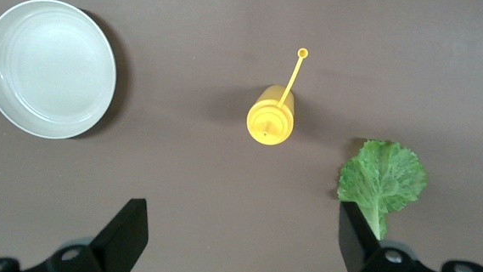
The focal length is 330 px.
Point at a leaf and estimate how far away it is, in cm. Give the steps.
Location: (382, 179)
Edge pixels: (351, 158), (406, 205)
Apparent span = sqrt((406 - 351)^2 + (205 - 158)^2) = 72 px
Actual span ≈ 10.5 cm
Depth = focal length * actual span / apparent span = 330 * 10.5 / 72 = 48.1 cm
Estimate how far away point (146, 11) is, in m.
0.47
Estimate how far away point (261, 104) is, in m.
0.33
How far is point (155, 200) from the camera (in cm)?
50.6
